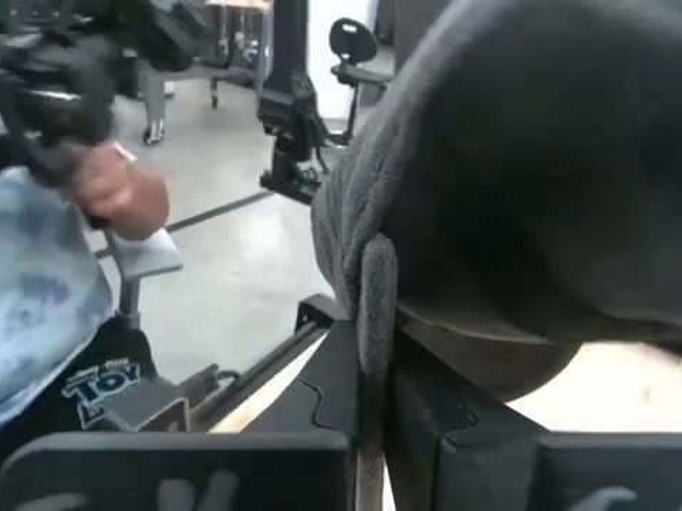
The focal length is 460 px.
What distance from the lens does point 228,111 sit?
14.134ft

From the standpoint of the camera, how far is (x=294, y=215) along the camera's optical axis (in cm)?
256.3

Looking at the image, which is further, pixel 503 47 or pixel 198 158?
pixel 198 158

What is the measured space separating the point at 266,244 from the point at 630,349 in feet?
6.05

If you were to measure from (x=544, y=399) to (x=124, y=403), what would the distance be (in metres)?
0.34

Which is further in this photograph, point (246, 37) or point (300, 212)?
point (246, 37)

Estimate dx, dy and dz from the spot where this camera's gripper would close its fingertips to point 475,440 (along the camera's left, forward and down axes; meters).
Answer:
(-0.010, -0.053, 0.003)

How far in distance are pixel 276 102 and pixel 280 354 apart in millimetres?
387

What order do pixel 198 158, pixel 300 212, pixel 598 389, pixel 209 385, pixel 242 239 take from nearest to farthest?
pixel 209 385 < pixel 598 389 < pixel 242 239 < pixel 300 212 < pixel 198 158

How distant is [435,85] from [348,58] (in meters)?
3.39

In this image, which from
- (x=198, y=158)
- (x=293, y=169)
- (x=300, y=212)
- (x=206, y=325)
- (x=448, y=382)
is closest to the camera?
(x=448, y=382)

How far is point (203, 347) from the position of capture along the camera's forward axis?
1524mm

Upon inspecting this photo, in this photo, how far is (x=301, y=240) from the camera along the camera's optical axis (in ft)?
7.61

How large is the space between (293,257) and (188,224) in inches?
22.69

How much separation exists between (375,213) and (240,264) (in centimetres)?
198.9

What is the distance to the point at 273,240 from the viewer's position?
227.3 cm

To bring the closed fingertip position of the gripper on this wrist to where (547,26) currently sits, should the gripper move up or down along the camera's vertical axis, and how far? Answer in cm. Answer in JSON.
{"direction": "up", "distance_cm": 5.8}

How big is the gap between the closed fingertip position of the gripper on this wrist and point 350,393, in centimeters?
4.0

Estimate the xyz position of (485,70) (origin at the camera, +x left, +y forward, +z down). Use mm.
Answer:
(-25, 81, -32)

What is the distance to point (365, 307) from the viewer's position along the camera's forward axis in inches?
3.32

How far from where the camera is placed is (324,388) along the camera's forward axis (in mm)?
71

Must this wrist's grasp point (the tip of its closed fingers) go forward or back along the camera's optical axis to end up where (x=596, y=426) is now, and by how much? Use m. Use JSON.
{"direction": "forward", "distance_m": 0.285}

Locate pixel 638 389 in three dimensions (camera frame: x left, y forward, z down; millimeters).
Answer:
(-283, 448, 128)

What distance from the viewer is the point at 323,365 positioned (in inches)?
3.15

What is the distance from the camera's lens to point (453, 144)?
0.284 ft

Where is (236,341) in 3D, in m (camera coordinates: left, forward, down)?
(0.361, 1.572, 0.296)

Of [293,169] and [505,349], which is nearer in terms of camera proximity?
[505,349]
